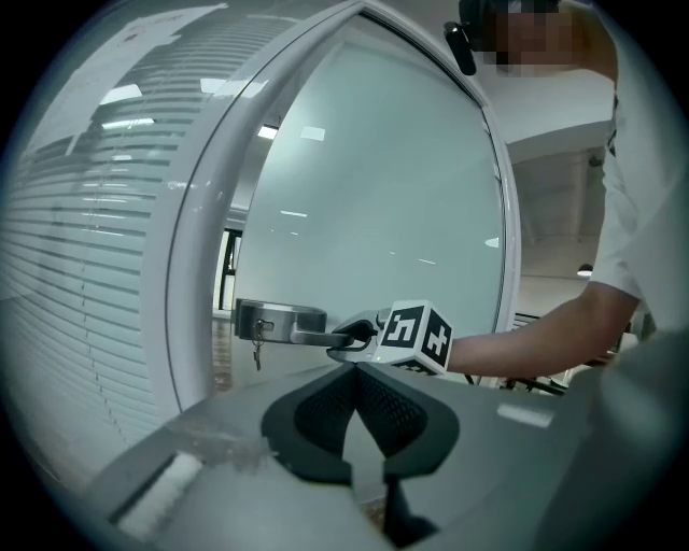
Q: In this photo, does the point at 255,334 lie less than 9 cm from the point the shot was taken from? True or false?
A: false
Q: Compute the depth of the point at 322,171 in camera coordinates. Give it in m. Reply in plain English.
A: In camera coordinates, the point at 322,171 has a depth of 0.230 m.
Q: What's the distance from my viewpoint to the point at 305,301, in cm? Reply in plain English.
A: Along the camera's viewing axis, the point at 305,301 is 23.6 cm out.
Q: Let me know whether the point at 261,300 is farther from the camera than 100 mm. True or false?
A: true
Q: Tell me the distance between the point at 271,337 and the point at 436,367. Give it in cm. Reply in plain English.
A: The 3D distance between the point at 271,337 and the point at 436,367 comes to 20.7 cm.
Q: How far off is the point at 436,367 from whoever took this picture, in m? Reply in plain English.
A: The z-distance from the camera to the point at 436,367 is 0.145 m.
